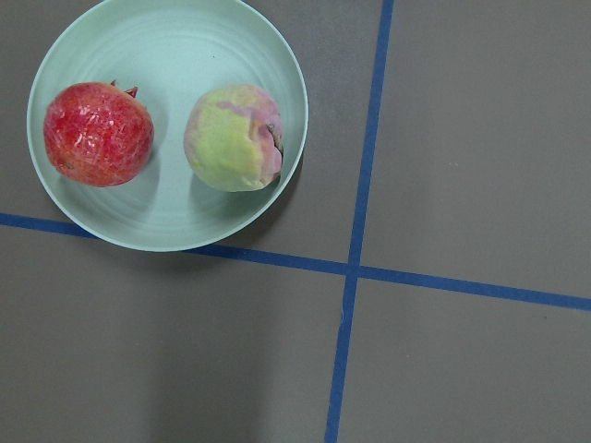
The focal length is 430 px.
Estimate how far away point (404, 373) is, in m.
0.352
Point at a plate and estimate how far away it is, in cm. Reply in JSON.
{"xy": [177, 50], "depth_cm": 38.1}
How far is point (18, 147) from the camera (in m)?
0.373
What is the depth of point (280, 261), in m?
0.363
